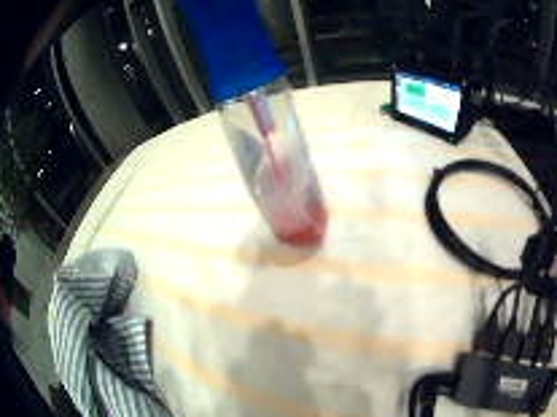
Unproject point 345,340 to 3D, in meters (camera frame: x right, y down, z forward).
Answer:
(0.048, 0.103, 0.146)

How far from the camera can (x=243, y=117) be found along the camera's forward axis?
0.421 ft

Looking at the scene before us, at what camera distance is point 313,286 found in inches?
7.30

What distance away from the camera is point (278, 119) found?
0.437 feet

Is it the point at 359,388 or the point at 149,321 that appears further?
the point at 149,321

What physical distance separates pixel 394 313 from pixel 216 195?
272mm

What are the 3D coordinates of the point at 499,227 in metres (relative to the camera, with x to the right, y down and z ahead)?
(0.214, 0.018, 0.140)

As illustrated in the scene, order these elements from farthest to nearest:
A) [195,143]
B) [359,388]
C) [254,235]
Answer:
[195,143] > [254,235] > [359,388]

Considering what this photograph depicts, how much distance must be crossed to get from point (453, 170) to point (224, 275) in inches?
11.05

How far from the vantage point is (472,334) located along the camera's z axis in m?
0.104

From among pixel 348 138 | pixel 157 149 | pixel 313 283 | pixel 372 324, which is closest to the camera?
pixel 372 324

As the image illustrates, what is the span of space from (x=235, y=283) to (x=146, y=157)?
570mm

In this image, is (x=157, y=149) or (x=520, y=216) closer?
(x=520, y=216)

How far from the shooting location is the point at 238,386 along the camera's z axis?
150 mm

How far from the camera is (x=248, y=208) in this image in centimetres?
27.7

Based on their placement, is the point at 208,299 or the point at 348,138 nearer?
the point at 208,299

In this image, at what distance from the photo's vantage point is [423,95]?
0.733 ft

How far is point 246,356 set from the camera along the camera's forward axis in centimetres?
16.5

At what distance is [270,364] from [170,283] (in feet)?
0.529

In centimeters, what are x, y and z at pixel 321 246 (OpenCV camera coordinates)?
(4.1, 3.6, 20.8)

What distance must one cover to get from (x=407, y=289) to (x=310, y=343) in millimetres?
92

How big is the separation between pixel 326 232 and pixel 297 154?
95 millimetres

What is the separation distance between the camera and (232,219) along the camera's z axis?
10.85 inches
